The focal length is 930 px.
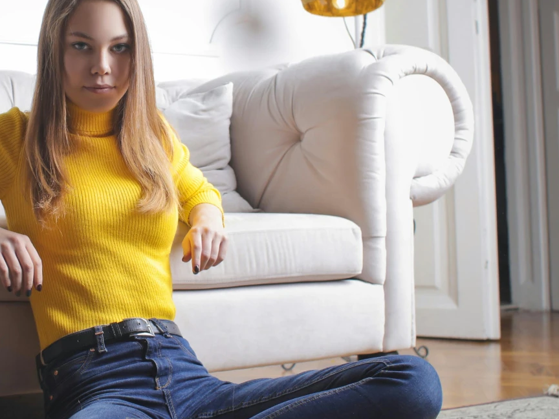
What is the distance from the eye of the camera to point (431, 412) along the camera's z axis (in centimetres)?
112

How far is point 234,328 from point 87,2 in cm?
64

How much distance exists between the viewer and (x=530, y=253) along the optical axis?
13.5 ft

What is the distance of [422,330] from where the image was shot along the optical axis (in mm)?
3266

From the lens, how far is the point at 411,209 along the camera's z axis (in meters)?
2.03

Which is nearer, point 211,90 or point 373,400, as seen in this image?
point 373,400

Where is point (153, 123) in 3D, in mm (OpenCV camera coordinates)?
(-181, -123, 1329)

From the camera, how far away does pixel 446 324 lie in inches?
127

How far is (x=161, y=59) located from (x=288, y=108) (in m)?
0.85

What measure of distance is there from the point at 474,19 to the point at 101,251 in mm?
2319

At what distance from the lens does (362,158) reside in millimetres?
1886

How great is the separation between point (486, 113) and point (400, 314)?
1.49 meters

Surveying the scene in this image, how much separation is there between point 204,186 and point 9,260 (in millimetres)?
390

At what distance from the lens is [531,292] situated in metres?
4.11

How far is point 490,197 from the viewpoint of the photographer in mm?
3252

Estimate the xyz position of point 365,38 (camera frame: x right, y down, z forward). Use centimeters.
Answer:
(29, -60, 333)

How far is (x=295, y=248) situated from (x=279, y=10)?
1.56 m

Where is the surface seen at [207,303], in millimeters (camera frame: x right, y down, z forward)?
(-122, 156, 1578)

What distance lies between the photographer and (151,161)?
1.29m

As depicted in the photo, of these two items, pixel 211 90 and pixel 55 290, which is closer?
pixel 55 290
